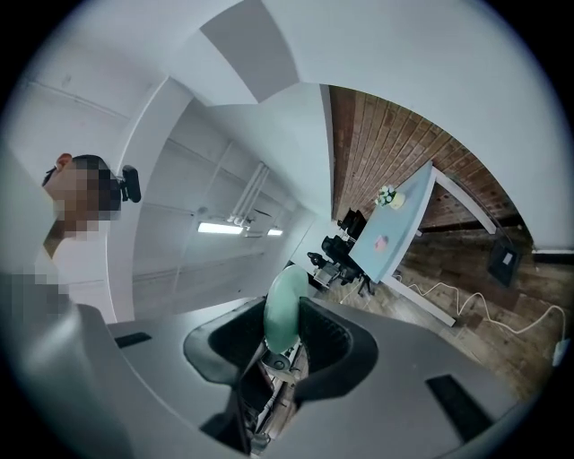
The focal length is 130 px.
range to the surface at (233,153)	2.0 m
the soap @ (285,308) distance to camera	0.1 m
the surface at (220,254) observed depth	3.5 m
